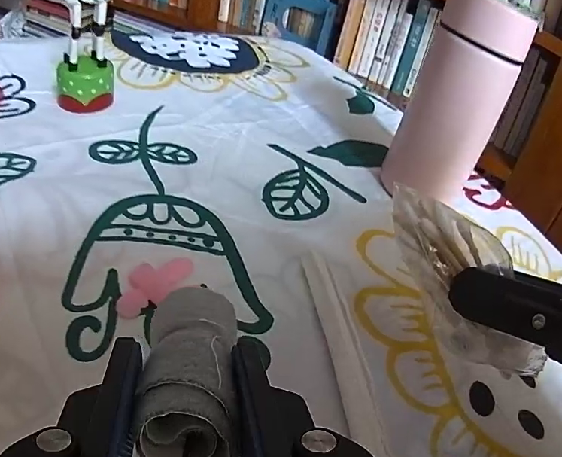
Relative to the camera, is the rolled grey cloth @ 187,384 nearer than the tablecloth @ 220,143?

yep

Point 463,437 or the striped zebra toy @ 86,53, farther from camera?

The striped zebra toy @ 86,53 is the more distant one.

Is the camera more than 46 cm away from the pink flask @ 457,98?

nope

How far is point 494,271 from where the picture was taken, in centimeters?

Approximately 15.8 cm.

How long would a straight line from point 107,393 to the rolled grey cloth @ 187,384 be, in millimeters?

About 19 mm.

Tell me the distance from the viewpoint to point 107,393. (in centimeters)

About 8.6 cm.

